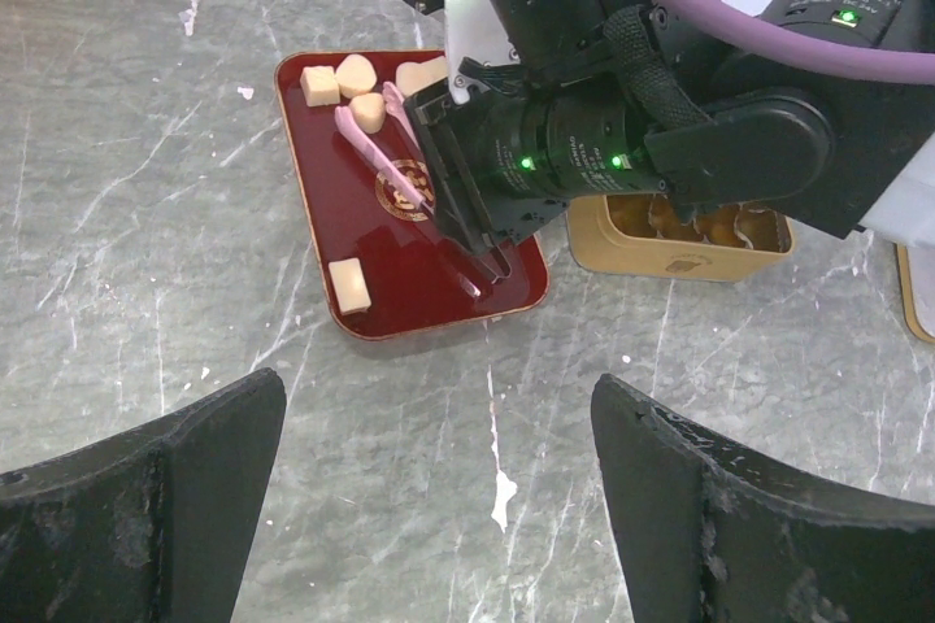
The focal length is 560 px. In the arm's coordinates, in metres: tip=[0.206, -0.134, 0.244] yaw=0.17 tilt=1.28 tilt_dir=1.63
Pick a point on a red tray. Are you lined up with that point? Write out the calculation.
Red tray: pixel (423, 273)
Going straight down, the gripper lands at: (324, 470)
Error right in the image ≈ 0.059 m
Error up in the image ≈ 0.145 m
Image right, in the arm's axes = (cos(yaw), sin(yaw)) = (cos(0.17), sin(0.17)) = (0.986, 0.169)
Image up, in the arm's axes = (-sin(yaw), cos(yaw)) = (-0.169, 0.986)
Move = error right * image right + error up * image up = 0.059 * (0.986, 0.169) + 0.145 * (-0.169, 0.986) = (0.034, 0.153) m
New position = tip + move = (0.206, -0.134) + (0.034, 0.153) = (0.240, 0.019) m
Distance to move = sqrt(0.034^2 + 0.153^2) = 0.157 m
Lined up (within 0.02 m)? 0.157 >= 0.02, so no
